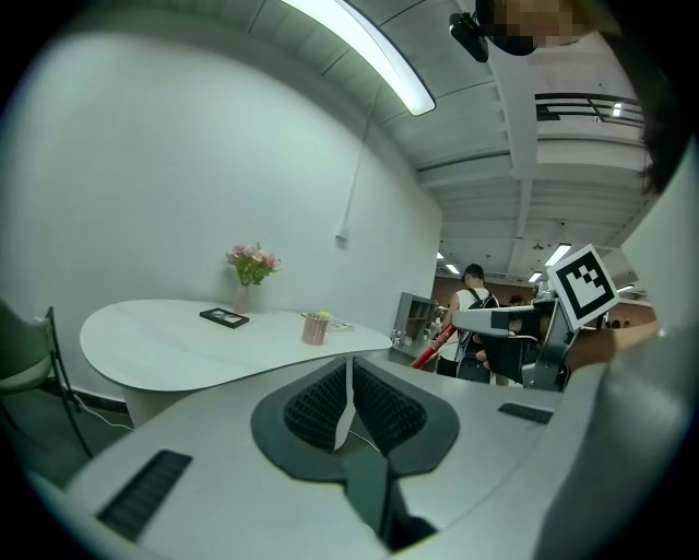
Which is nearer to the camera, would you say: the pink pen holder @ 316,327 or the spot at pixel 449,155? the pink pen holder @ 316,327
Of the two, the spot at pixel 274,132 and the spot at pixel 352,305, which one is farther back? the spot at pixel 352,305
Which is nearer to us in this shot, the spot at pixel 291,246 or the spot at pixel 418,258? the spot at pixel 291,246
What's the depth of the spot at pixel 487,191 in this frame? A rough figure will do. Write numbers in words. one hundred eighty-three centimetres
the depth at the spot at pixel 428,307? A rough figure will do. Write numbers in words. two hundred twenty-six centimetres
